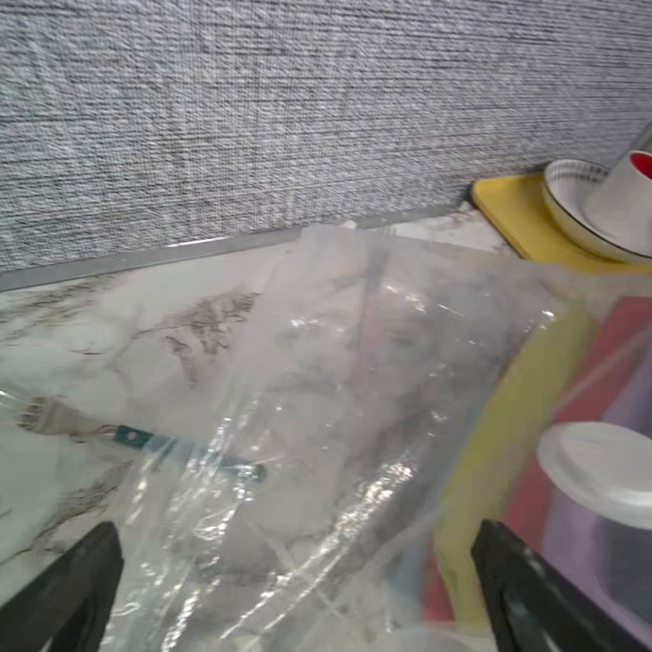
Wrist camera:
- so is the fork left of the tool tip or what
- yes
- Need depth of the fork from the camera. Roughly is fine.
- 27 cm
